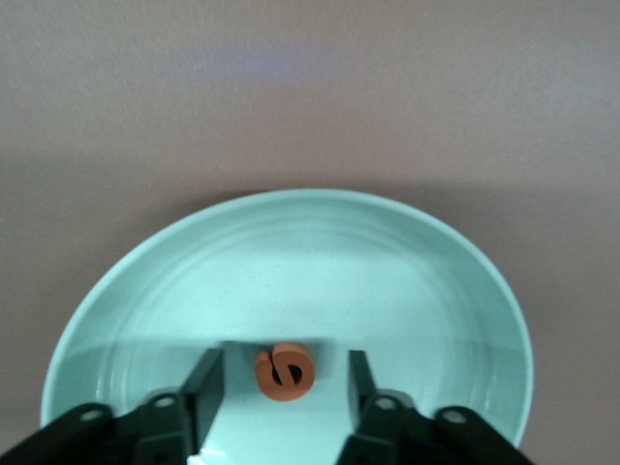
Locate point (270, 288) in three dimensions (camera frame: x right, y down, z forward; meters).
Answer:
(-0.017, 0.023, 0.156)

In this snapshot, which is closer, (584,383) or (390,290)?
(390,290)

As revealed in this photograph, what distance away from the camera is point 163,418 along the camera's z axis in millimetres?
108

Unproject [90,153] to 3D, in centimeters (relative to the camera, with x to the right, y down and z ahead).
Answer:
(-8.4, -3.1, 14.1)

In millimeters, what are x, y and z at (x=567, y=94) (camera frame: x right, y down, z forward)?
(109, -60, 158)

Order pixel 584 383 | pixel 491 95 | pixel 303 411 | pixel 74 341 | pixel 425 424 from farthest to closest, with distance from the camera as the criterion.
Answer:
pixel 584 383 > pixel 303 411 > pixel 491 95 > pixel 74 341 > pixel 425 424

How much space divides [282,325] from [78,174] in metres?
0.10

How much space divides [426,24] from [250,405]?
178 mm

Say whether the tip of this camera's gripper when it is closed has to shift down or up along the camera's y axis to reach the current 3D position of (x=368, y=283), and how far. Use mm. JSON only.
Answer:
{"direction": "up", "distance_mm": 39}

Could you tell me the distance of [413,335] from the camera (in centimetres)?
17.1

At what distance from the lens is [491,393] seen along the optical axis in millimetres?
171

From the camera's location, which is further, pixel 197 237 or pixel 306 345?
pixel 306 345

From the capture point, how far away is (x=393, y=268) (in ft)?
0.52

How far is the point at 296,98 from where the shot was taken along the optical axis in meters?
0.15

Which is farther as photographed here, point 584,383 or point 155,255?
point 584,383

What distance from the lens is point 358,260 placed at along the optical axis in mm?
157

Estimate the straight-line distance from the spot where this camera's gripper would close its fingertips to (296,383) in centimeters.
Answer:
0.7

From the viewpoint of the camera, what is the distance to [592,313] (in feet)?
0.62

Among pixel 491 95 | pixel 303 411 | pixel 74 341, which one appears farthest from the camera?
pixel 303 411

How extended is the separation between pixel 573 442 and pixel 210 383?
0.20 m

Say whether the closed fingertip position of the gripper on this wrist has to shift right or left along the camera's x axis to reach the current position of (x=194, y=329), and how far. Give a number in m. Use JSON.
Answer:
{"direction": "left", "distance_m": 0.039}

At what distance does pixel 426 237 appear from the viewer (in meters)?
0.14

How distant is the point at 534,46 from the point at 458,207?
0.07m

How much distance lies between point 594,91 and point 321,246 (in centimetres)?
13.5

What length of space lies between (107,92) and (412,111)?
0.12 m

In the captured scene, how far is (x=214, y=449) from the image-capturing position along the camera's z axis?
0.569 ft

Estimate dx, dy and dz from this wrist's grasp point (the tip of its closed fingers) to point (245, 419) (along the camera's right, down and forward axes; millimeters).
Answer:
(-20, 26, 8)
